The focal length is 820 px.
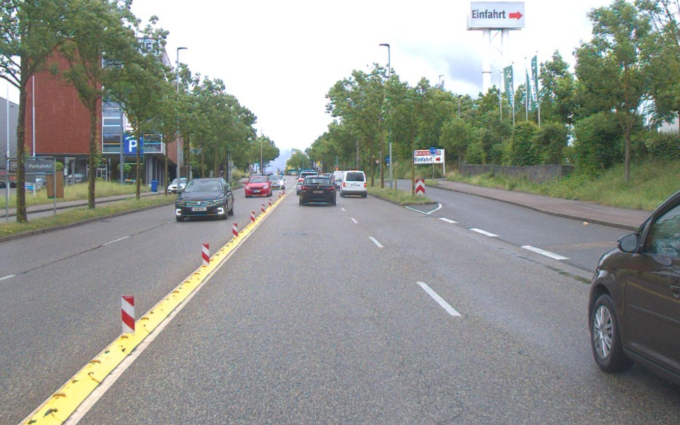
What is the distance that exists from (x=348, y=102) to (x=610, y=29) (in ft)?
98.1

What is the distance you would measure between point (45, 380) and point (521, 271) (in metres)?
9.01

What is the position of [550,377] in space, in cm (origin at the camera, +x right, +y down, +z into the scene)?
(165, 123, 653)

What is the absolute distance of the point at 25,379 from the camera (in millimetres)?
6344

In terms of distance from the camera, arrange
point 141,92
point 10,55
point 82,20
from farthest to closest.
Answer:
point 141,92 → point 82,20 → point 10,55

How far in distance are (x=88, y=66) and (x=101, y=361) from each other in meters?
31.4

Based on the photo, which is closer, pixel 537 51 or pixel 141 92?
pixel 141 92

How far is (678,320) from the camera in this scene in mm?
5722

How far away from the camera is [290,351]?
7261 millimetres

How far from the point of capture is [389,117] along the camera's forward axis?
5298 cm

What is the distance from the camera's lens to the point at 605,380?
6.49 m

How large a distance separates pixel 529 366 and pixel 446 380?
3.13 feet

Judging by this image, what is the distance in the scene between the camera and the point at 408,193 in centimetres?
4523

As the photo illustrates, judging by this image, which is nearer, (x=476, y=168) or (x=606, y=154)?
(x=606, y=154)

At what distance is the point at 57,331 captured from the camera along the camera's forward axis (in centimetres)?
842

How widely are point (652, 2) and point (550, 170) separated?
24593 millimetres

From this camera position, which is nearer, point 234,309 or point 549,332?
point 549,332

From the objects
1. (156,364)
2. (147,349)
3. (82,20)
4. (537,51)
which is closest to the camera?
(156,364)

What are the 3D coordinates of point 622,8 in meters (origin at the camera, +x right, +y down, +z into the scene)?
(12.18, -8.36, 35.36)

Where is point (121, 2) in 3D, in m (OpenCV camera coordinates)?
(-9.89, -9.05, 36.58)

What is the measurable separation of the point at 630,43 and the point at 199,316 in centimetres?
2908

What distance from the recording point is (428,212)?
34434mm

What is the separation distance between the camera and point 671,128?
41.2m
